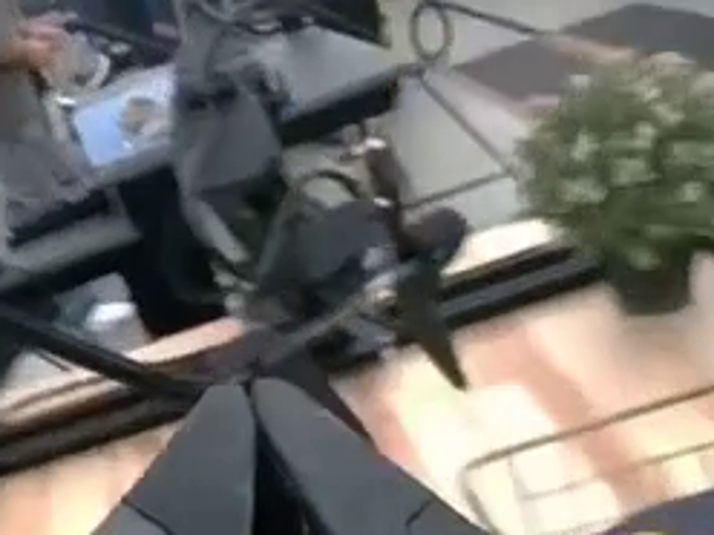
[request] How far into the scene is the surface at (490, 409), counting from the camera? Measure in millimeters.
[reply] 819 millimeters
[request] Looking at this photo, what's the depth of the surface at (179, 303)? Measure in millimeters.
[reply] 1310 millimeters
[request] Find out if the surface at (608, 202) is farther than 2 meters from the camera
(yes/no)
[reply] No
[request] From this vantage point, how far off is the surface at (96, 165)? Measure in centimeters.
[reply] 126.4 centimeters
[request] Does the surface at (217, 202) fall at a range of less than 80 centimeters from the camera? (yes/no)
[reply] Yes
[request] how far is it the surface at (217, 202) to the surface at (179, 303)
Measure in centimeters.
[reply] 76.7 centimeters
